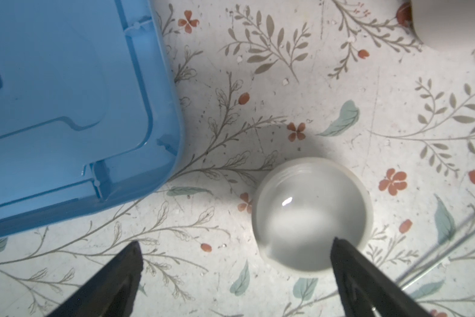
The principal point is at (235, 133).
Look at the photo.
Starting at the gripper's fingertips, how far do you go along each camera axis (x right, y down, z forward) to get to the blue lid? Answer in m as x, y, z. -0.112, -0.119, 0.031
